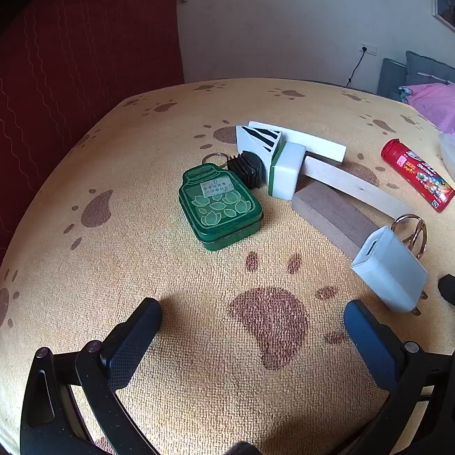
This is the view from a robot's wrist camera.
Input: In the camera image, which one lacks the other on its left side: the white charger or the striped white block at pixel [257, 138]?
Output: The striped white block.
Input: Would the NumPy slice img[:, img.shape[1] // 2:] include the pale wooden bar?
Output: Yes.
Input: If pixel size alone were used to judge real size, would that method underestimate or overestimate the white charger relative to the pale wooden bar?
Output: Overestimate.
Input: Shifting the pale wooden bar which way, left or right in the camera view, would widen the horizontal gap between it and the striped white block at pixel [257, 138]?
Output: Right.
Input: A person facing the same way as the camera: which side of the white charger is the green-and-white tile at pixel [285, 170] on for them, right or left?
Output: Left.
Input: Assuming the white charger and the pale wooden bar were identical in real size, which would cover fewer pixels, the white charger or the pale wooden bar?
Output: The pale wooden bar.
